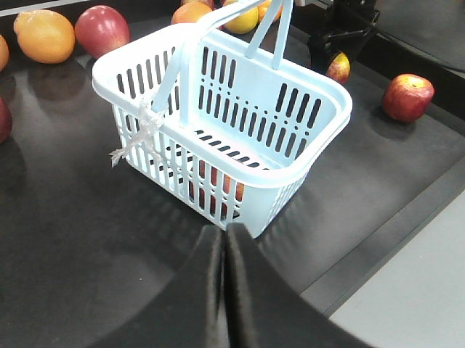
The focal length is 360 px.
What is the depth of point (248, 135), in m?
0.542
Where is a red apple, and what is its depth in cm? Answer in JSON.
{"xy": [100, 28], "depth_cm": 63.4}
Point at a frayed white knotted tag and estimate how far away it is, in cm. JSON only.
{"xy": [149, 122], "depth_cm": 35.1}
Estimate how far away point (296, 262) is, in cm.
42.5
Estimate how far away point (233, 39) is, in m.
0.480
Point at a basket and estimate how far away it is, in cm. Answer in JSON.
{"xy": [223, 121], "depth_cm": 56.8}
